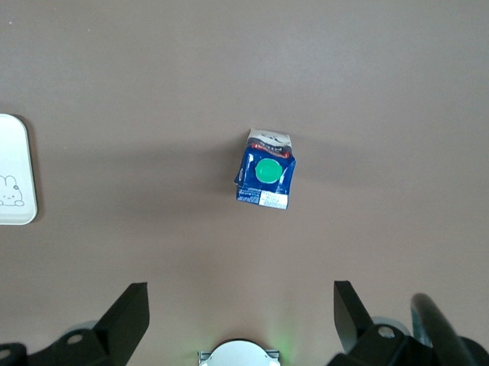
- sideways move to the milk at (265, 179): 0.018 m to the right
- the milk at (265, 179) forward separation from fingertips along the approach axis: 0.255 m
